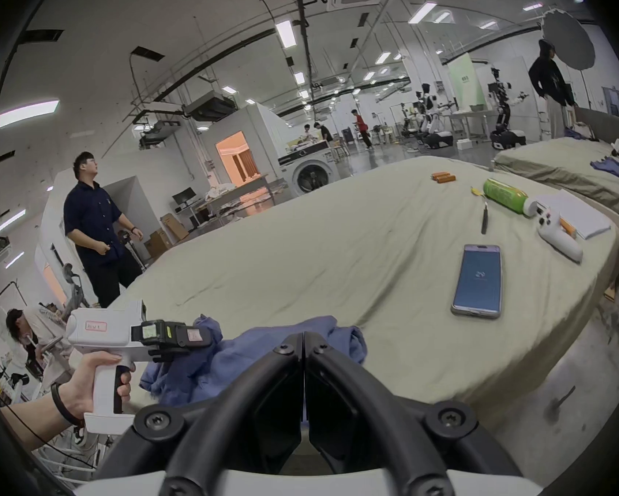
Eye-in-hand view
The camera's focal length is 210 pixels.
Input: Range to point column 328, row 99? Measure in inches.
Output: 263.1 inches
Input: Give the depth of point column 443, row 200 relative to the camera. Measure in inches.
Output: 19.8 inches
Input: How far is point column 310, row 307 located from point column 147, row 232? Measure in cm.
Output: 665.5 centimetres
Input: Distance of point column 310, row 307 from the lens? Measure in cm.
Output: 36.2 centimetres
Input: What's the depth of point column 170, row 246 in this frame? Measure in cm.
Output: 500.2 centimetres
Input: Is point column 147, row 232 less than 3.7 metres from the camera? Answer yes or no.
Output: No
